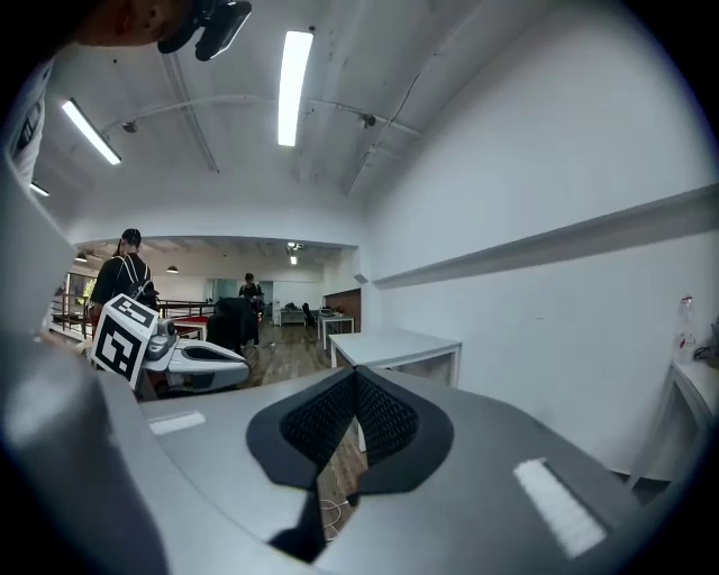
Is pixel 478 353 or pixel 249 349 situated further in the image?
pixel 249 349

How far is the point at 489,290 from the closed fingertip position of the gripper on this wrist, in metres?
1.497

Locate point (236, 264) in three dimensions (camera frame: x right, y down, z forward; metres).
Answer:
(-4.101, -0.660, 4.940)

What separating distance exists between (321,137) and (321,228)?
4.785ft

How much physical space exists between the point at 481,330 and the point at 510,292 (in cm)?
40.5

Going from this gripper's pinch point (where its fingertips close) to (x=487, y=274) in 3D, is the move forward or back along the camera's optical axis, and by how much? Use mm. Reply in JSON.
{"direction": "forward", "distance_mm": 1082}

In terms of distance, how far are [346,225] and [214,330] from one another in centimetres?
261.7

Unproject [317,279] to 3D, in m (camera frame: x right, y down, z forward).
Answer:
(-1.501, -0.184, 6.014)

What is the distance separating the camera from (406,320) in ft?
7.393

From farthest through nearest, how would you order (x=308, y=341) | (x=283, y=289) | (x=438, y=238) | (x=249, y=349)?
(x=283, y=289), (x=308, y=341), (x=249, y=349), (x=438, y=238)

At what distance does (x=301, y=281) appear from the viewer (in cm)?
580.3

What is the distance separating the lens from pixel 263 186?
2.540 m

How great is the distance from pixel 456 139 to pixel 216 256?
22.030 ft

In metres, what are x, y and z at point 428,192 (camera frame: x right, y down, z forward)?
(0.746, -0.982, 1.610)

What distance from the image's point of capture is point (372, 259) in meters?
2.951

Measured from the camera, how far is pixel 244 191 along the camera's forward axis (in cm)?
242.0

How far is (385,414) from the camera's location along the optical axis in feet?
0.241

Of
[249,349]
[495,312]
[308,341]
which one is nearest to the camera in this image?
[495,312]

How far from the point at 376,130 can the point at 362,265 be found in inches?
82.02

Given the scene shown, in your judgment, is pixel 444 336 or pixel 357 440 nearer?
pixel 357 440

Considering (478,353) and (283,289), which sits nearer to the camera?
(478,353)

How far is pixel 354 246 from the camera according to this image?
3126 millimetres

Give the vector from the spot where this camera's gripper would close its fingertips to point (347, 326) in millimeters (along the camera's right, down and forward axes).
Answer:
(-294, 1083, 4362)

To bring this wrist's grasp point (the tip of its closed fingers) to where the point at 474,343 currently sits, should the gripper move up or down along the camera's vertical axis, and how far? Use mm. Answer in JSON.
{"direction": "down", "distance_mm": 461}

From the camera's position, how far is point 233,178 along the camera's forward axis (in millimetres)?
2341

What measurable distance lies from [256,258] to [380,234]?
461.1 centimetres

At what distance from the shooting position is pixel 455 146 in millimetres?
1195
